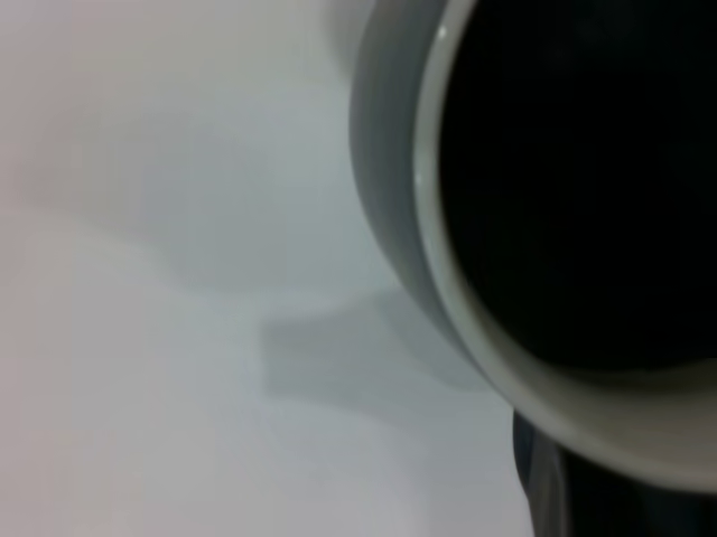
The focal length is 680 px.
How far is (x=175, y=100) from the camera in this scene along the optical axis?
6.85 inches

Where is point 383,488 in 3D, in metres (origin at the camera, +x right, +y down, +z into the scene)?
(0.009, 0.064, 0.205)

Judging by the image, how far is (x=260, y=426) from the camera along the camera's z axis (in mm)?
199

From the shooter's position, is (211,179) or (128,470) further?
(128,470)

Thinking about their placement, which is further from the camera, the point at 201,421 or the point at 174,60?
the point at 201,421

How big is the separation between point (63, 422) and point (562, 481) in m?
0.150

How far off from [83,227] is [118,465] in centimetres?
7.1

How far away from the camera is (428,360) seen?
0.638 feet

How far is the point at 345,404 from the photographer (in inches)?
7.77

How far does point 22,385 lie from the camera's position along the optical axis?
19.3 centimetres

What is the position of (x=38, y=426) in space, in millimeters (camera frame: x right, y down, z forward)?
(-90, 44, 197)

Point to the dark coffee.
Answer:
[582,180]

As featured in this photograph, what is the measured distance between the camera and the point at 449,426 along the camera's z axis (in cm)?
20.0

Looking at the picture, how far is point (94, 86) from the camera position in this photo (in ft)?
0.567

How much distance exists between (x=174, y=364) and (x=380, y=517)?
0.254 ft

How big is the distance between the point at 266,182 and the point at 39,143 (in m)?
0.058

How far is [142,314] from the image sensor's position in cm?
18.9
